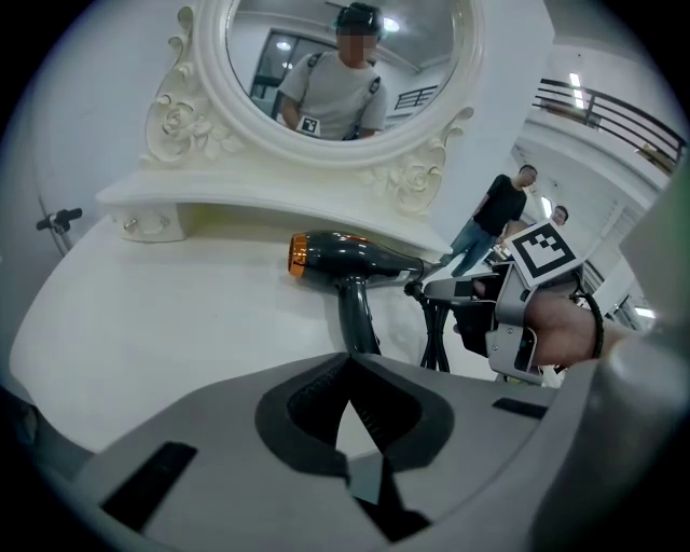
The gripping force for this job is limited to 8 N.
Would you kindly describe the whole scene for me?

A dark hair dryer with an orange end lies on a white dressing table beneath an ornate mirror, which reflects a person whose face is blurred out. A hand-held gripper with a black-and-white square marker is near the dryer's cord. Other people and a railing can be seen in the background on the right.

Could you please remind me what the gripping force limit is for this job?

The gripping force limit is 8 N.

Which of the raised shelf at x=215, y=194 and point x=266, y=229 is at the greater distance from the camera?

Point x=266, y=229, by depth.

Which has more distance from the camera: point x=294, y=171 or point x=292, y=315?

I'd go with point x=294, y=171.

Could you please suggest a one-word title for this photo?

Vanity

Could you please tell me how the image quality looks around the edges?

Dark corners with fisheye distortion.

